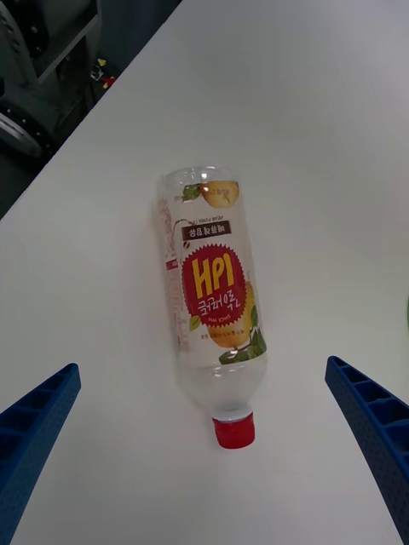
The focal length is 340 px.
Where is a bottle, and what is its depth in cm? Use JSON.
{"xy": [212, 294], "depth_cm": 23.4}
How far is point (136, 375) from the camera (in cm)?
27.1
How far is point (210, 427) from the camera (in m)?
0.291
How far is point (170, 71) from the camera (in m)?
0.305
